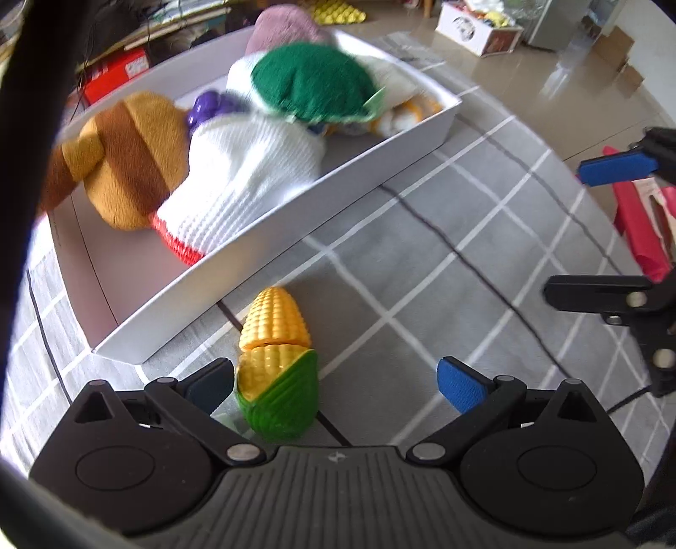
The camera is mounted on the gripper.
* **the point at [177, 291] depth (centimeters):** 12.5
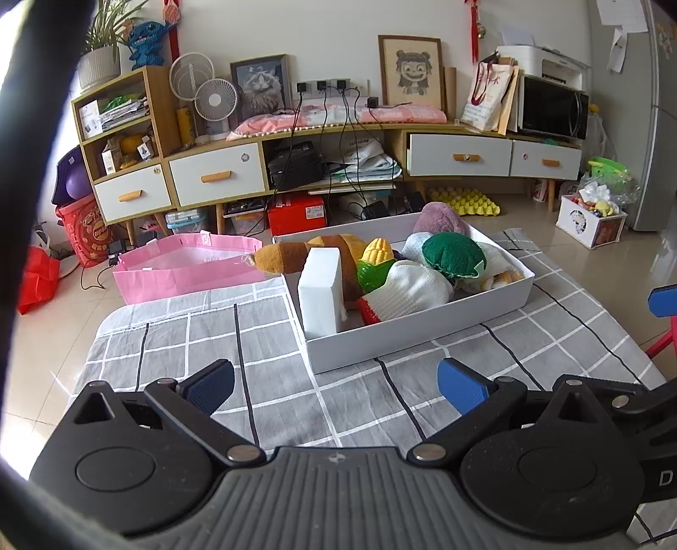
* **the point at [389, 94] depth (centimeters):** 102.6
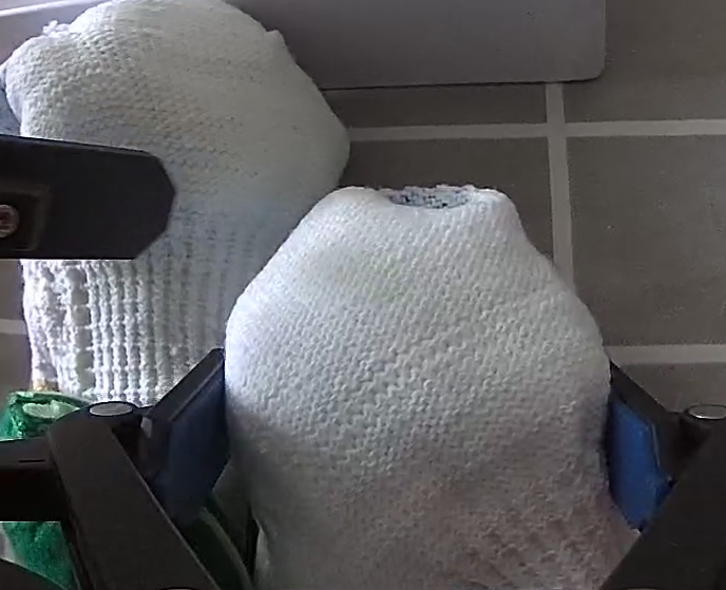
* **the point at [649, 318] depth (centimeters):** 14.9
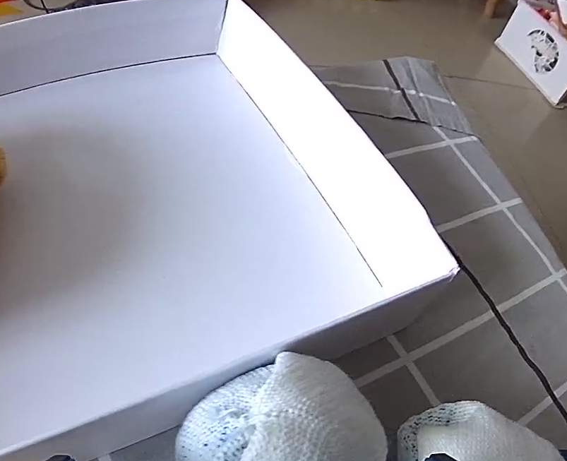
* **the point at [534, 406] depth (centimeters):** 20.7
